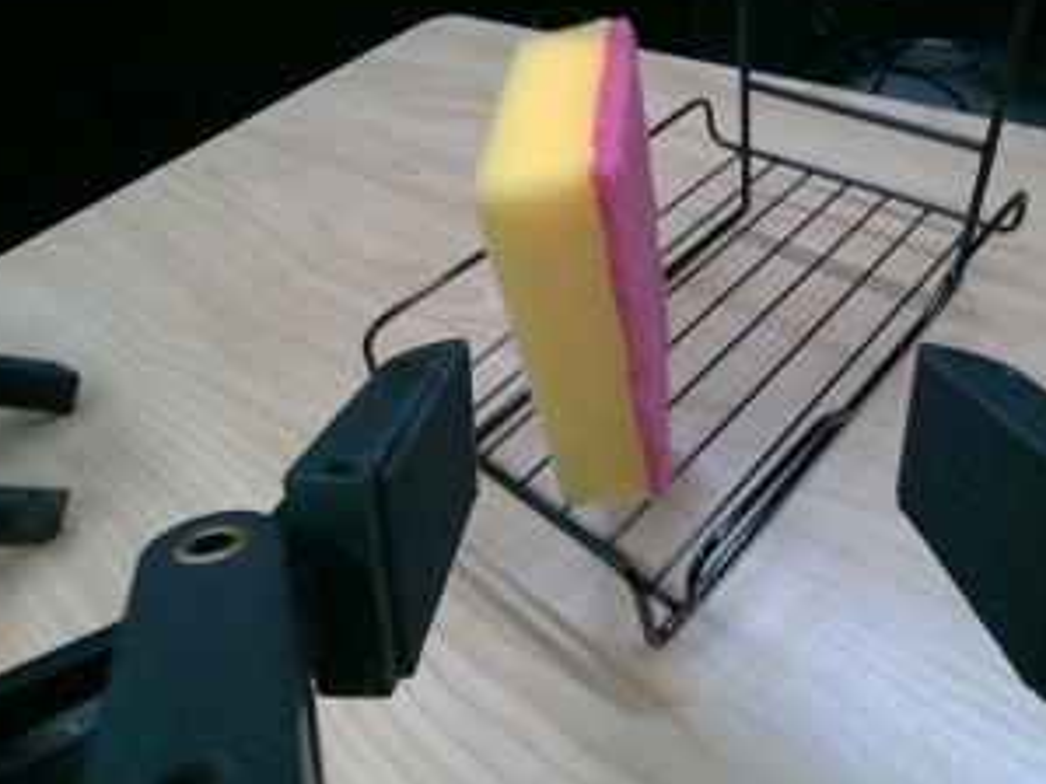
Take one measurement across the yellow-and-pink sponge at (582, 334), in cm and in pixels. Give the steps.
Real size ≈ 12.1 cm
Edges: (545, 37), (603, 502)
Size in pixels = √((603 - 545)² + (502 - 37)²) = 469 px
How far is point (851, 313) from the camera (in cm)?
31.0
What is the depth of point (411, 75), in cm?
53.9
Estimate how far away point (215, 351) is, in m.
0.354
